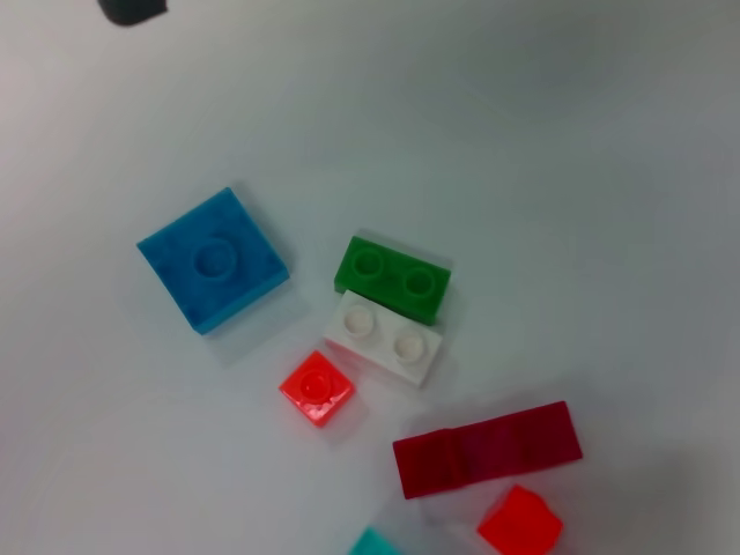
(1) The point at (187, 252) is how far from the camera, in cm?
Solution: Its depth is about 20.3 centimetres.
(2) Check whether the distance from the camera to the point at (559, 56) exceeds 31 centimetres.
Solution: no
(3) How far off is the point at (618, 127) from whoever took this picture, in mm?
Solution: About 222 millimetres from the camera.
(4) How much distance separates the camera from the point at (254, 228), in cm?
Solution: Its depth is about 20.5 centimetres.
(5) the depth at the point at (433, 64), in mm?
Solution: 229 millimetres, roughly.
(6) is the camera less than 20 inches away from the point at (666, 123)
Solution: yes
